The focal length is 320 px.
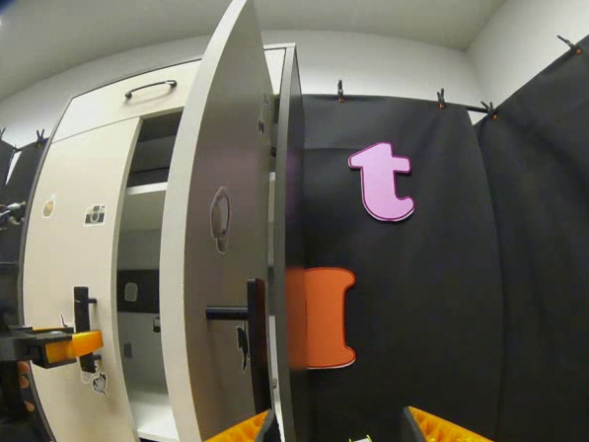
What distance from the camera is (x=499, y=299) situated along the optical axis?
1.966ft

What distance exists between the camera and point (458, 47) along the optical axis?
1.392 meters

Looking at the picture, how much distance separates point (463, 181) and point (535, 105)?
30.9cm

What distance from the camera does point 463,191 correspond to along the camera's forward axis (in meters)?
0.692

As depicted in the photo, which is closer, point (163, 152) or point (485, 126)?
point (163, 152)

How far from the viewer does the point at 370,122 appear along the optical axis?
76.5 centimetres

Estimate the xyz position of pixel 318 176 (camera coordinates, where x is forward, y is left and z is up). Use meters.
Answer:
(0.711, -0.052, 0.117)

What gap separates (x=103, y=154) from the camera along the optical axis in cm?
36.5

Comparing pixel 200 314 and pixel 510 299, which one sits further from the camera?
pixel 510 299

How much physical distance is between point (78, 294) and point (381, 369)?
584mm

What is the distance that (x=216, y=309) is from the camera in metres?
0.149

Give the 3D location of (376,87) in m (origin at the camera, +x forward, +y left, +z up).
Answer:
(1.260, -0.335, 0.688)

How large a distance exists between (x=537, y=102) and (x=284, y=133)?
0.651m

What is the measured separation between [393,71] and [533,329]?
1346 millimetres

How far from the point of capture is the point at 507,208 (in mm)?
651

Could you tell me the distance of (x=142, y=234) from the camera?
0.598 metres

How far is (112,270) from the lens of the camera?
32.0 centimetres

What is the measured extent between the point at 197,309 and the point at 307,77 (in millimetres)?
1348

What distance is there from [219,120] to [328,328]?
1.759 feet

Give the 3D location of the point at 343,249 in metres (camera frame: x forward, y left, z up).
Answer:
(0.660, -0.104, -0.067)

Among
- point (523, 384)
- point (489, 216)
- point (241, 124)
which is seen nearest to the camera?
point (241, 124)

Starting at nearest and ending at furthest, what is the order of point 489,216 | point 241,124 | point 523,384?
point 241,124 < point 523,384 < point 489,216

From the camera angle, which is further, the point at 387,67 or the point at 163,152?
the point at 387,67
